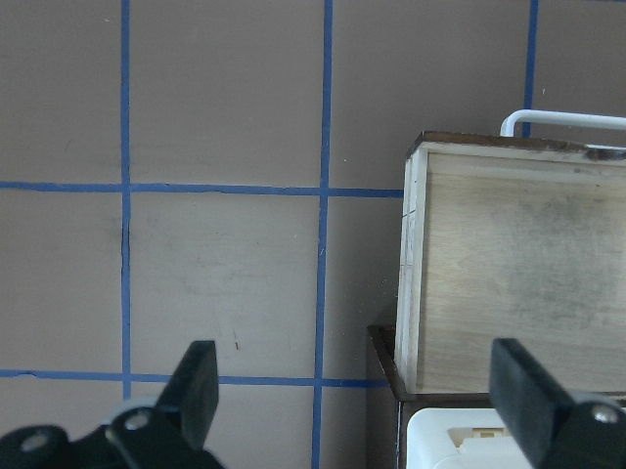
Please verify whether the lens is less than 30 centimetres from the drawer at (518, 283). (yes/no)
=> no
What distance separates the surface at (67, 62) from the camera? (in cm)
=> 53.8
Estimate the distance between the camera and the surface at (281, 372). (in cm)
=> 56.6
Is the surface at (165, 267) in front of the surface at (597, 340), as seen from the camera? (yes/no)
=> no
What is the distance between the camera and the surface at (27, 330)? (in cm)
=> 56.1
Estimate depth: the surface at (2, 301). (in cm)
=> 55.8
